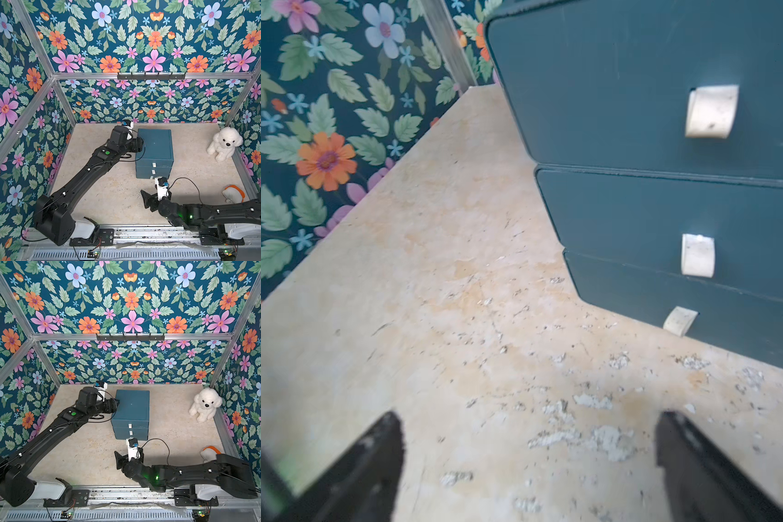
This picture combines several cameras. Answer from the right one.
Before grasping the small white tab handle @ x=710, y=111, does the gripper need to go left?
No.

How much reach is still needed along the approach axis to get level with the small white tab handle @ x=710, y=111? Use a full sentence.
Along the tool axis, the small white tab handle @ x=710, y=111 sits beyond the tool tip by 5.2 cm.

